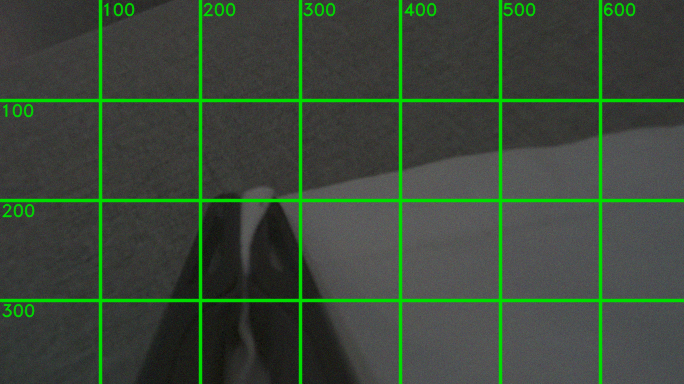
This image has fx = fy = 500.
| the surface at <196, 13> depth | 134 mm. |
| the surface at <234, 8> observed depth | 136 mm. |
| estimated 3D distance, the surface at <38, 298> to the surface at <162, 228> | 27 mm. |
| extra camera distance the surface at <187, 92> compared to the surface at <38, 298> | 32 mm. |
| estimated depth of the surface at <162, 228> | 95 mm. |
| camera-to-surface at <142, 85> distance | 118 mm. |
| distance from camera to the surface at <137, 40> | 127 mm. |
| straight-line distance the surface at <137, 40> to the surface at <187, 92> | 27 mm. |
